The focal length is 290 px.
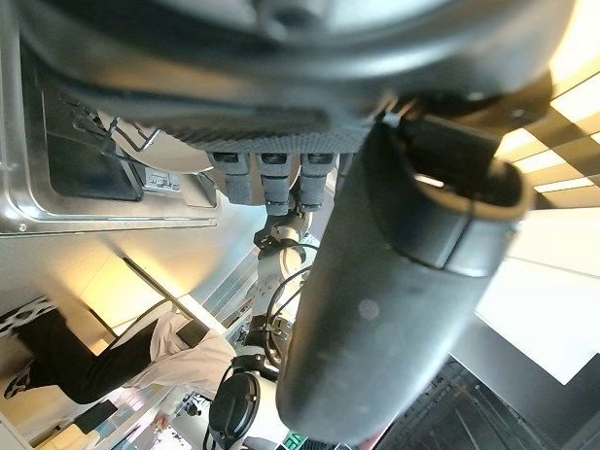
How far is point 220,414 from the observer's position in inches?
12.82

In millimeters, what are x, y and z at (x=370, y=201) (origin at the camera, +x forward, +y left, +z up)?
(51, -12, 4)

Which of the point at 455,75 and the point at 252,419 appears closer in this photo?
the point at 455,75

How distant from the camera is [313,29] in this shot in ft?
0.15

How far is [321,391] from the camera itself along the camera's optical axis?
69 millimetres

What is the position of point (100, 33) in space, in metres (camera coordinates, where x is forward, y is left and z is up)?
(0.048, 0.031, 0.029)

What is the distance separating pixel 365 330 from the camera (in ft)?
0.18

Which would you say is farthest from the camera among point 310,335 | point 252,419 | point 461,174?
point 252,419

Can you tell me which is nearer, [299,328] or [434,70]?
[434,70]

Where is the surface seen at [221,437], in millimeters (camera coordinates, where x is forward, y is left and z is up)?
(318, 86, -232)

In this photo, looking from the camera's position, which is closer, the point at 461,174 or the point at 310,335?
the point at 461,174

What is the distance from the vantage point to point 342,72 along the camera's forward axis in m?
0.05

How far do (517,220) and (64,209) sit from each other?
51.0 cm

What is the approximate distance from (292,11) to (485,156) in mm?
36

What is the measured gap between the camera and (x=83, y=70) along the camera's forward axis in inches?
2.08

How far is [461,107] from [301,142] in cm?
4.3

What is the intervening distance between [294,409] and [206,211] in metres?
0.79

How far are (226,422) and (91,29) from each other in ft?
1.21

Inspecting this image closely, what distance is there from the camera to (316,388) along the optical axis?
69 mm

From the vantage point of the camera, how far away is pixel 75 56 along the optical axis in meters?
0.05

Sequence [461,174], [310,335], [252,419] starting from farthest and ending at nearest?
[252,419], [310,335], [461,174]

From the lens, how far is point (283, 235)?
0.48 meters

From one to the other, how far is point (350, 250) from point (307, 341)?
27mm
